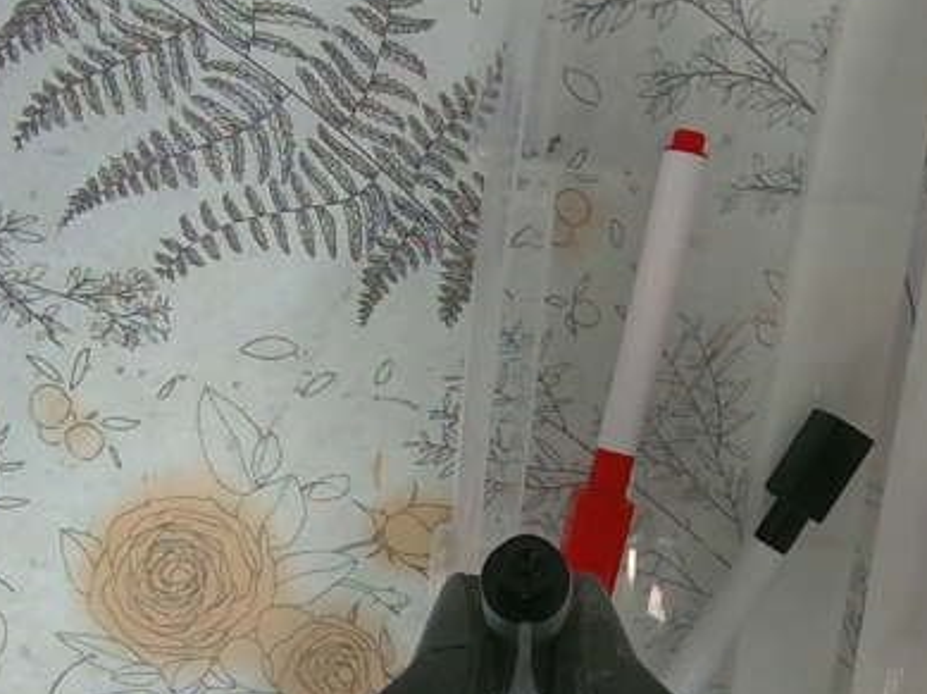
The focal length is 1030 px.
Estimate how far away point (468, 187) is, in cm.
23.4
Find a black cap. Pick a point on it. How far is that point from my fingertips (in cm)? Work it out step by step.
Where the fingertips would meet: pixel (526, 596), depth ≈ 14.9 cm
Black cap: pixel (828, 451), depth ≈ 23.7 cm
Forward = object depth − fingertip depth = 23.7 − 14.9 = 8.8 cm
Right of the fingertips ≈ 6.9 cm
Down from the fingertips ≈ -2.2 cm
Distance = √(forward² + right² + down²) = √(8.8² + 6.9² + (-2.2)²) = 11.4 cm
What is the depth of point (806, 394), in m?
0.25
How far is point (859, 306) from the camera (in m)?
0.25
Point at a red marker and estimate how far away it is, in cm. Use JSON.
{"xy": [601, 511], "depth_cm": 23.2}
